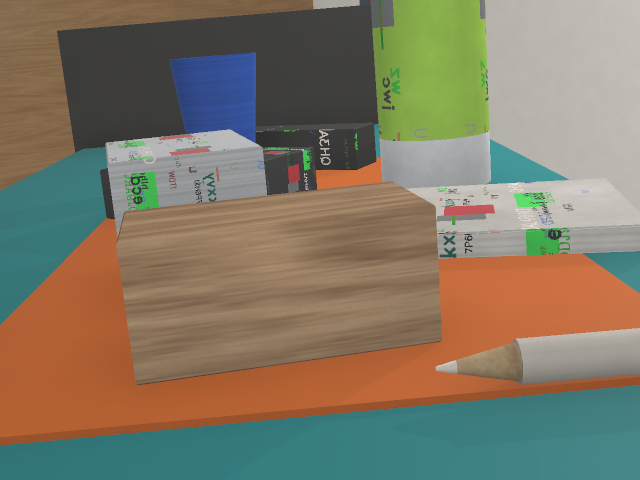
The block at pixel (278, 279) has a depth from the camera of 12.5in.
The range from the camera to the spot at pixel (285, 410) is 11.2in.
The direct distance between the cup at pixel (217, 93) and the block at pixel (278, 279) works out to 17.9in.
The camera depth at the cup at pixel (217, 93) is 29.2in.
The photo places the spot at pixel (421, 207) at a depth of 12.6in.
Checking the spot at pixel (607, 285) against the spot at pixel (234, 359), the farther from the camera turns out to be the spot at pixel (607, 285).
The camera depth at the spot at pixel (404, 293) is 12.9in.
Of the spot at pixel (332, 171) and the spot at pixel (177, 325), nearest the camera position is the spot at pixel (177, 325).
